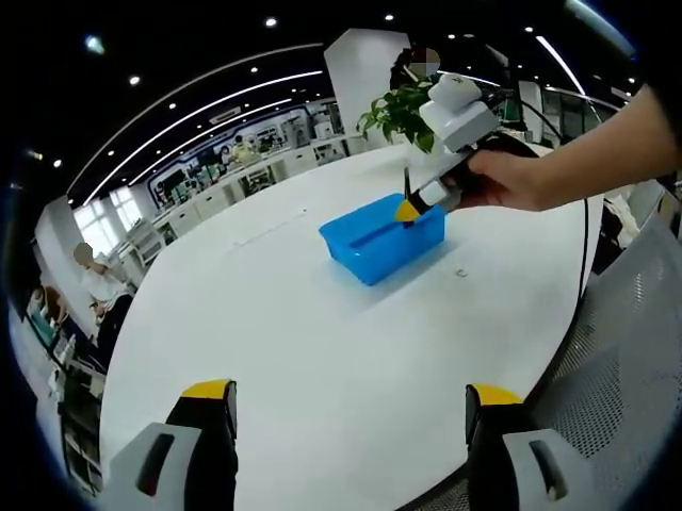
Tell me the distance from the viewpoint to the potted plant @ (400, 105).
=> 54.0 cm
Relative to the camera, is the washer @ (463, 274) nearer than the surface at (301, 377)? (Y/N)
=> N
Can you tell how far the surface at (209, 294) is from the camera?
=> 37.8 cm
From where this photo was taken, how far away is the surface at (322, 127)?
=> 290.4 cm
